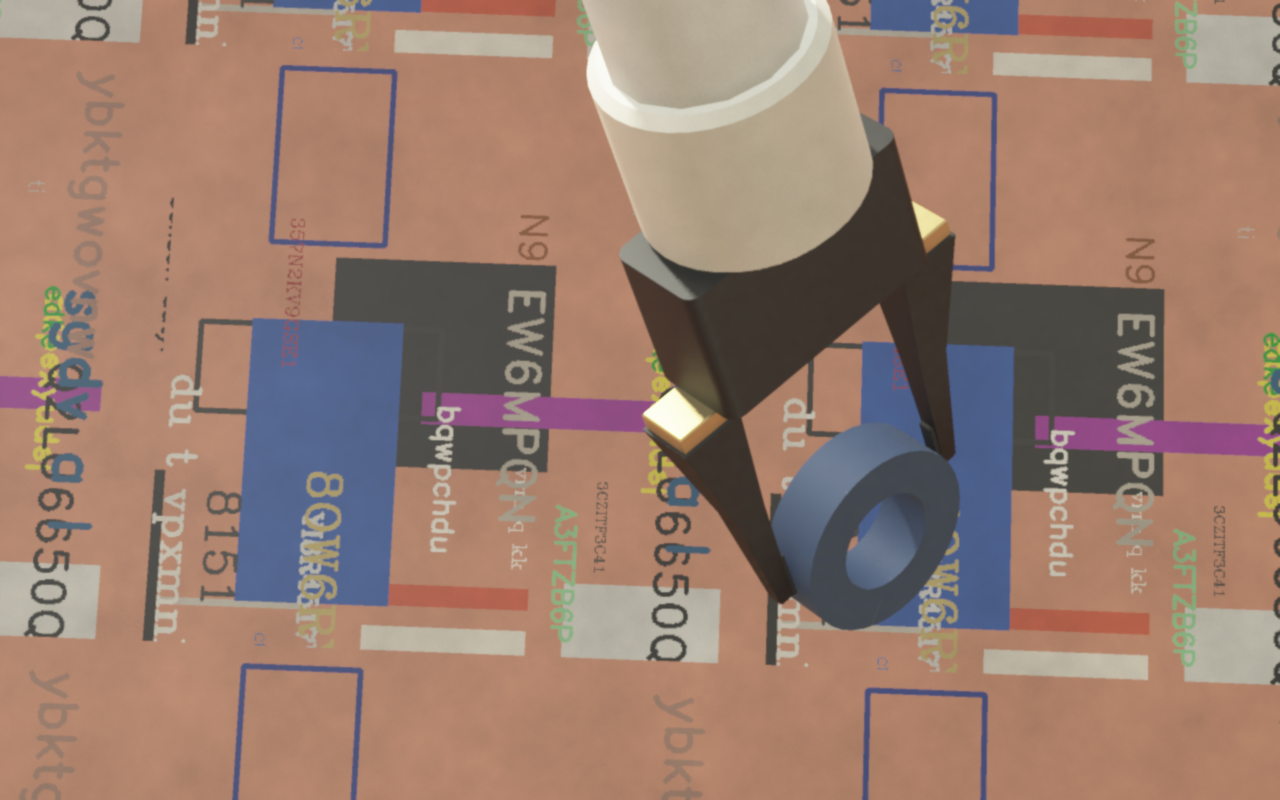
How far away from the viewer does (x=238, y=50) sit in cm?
181.1

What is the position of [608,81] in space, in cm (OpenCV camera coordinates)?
(-0.8, -8.0, 74.5)

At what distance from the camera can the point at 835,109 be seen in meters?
0.745

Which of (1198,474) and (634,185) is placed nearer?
(634,185)

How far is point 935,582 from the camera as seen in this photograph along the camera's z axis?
5.737ft

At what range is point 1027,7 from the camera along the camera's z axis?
181.8 centimetres

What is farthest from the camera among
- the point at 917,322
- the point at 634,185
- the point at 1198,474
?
the point at 1198,474

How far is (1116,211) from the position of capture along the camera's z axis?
179.3cm

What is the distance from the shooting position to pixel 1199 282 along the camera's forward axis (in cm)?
178.4

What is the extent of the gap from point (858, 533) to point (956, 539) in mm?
58

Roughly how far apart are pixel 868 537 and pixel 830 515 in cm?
4.9

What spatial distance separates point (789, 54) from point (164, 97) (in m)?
1.127

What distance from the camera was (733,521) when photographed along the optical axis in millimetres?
832

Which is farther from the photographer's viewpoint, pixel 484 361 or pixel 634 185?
pixel 484 361

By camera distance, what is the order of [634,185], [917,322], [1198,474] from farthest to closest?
[1198,474]
[917,322]
[634,185]

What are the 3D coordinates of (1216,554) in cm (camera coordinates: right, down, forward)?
(34.1, 9.1, 175.2)

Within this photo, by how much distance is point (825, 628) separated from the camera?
68.63 inches

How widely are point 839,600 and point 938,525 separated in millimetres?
40

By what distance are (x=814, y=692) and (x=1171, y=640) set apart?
0.213 m

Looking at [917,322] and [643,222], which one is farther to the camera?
[917,322]

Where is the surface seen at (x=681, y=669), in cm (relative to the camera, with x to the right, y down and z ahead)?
(2.4, 15.8, 173.8)

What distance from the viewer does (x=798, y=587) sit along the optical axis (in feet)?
2.842

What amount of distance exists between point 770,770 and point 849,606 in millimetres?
865
